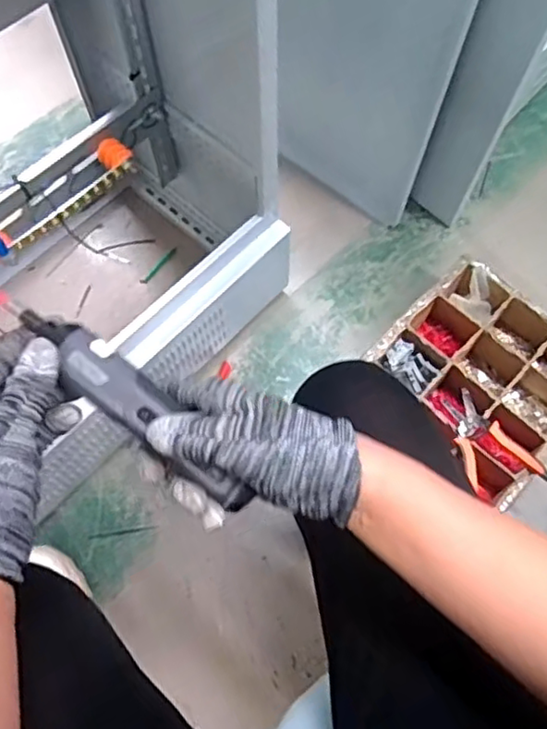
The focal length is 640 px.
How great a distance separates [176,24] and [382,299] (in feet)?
1.682

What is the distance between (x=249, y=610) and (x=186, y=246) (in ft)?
1.903

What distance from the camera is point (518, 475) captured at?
2.766 feet

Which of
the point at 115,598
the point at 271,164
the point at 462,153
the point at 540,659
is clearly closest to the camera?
the point at 540,659

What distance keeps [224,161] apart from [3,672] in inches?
27.42

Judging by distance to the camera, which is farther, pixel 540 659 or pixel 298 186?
pixel 298 186

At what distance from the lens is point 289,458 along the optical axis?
354 millimetres

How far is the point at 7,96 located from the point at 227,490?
3.972ft

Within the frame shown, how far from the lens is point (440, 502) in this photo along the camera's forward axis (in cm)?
35.4

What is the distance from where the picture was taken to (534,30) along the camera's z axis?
29.97 inches

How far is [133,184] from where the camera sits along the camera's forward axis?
112.7cm

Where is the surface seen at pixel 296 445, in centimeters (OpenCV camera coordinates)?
(1.3, 4.5, 35.6)

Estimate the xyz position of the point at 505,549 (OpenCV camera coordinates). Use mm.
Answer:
(126, 100, 345)

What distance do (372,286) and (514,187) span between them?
1.146ft

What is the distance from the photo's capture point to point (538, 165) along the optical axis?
1.171 meters

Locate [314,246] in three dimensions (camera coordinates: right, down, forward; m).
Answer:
(0.073, -0.208, 1.114)

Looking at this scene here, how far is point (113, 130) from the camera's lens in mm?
838

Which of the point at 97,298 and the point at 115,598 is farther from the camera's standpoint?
the point at 97,298

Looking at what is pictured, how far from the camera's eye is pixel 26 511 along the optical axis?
0.355 metres

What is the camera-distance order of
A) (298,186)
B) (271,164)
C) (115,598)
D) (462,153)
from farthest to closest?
(298,186) > (462,153) > (115,598) > (271,164)

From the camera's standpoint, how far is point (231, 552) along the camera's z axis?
892 millimetres

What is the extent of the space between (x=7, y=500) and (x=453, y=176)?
0.883 m

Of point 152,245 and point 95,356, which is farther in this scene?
point 152,245
